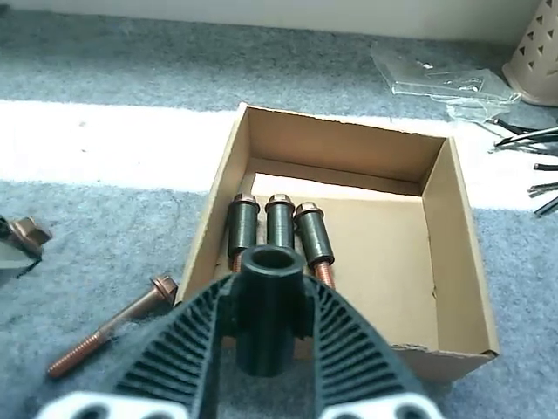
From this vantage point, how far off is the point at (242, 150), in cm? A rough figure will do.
The camera is 28 cm from the point at (242, 150).
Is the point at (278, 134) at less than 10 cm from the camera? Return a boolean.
False
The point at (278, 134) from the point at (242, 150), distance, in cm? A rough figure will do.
About 3 cm apart.
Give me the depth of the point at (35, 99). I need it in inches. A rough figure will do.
Somewhere near 13 in.
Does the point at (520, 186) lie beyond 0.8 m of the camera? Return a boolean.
False
